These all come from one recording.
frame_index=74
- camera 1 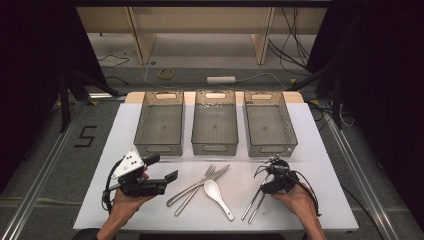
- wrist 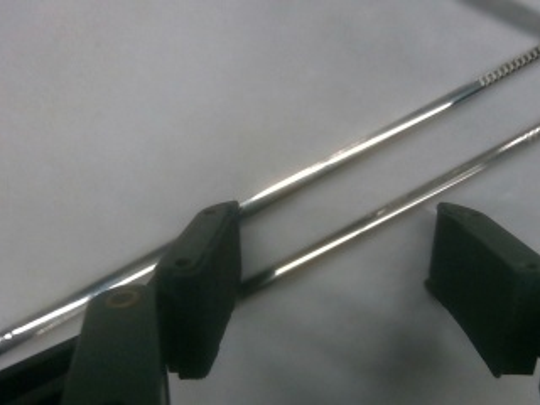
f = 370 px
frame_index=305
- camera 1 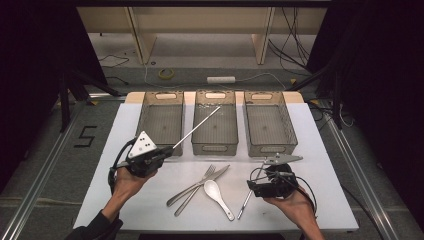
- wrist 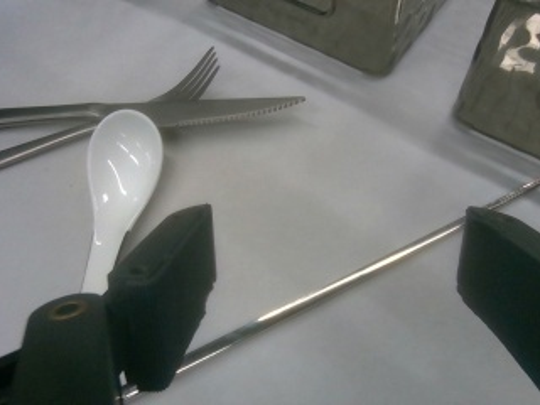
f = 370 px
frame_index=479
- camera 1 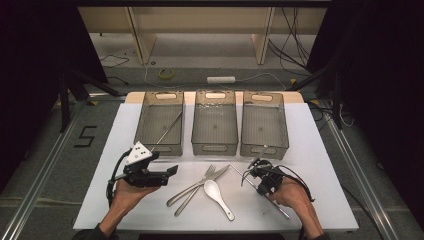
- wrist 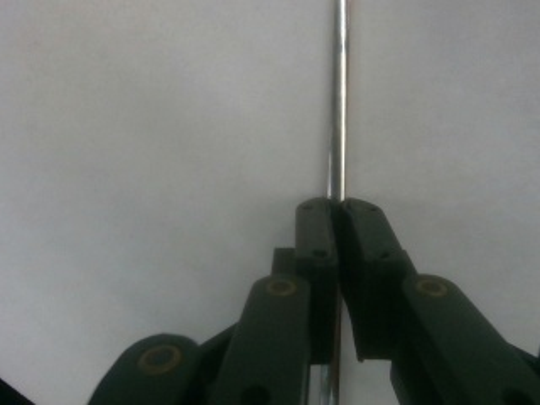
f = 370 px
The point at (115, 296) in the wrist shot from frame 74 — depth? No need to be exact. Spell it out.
six centimetres
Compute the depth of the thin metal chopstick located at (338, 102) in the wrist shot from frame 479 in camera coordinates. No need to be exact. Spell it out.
ten centimetres
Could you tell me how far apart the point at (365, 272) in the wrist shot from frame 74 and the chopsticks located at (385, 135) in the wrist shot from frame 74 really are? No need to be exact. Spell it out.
four centimetres
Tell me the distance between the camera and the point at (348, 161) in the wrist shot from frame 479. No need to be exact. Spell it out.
ten centimetres
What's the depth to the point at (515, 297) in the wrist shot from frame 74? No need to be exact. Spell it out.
six centimetres
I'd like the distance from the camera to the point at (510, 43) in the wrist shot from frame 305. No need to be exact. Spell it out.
fourteen centimetres
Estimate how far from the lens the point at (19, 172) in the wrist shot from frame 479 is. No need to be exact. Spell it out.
twelve centimetres
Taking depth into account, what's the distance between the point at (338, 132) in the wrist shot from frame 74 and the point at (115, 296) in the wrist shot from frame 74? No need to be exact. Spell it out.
seven centimetres
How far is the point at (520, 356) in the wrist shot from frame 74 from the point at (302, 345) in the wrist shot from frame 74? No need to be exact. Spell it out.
six centimetres
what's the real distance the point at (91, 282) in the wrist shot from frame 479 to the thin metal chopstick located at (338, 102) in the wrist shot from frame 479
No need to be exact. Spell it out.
nine centimetres
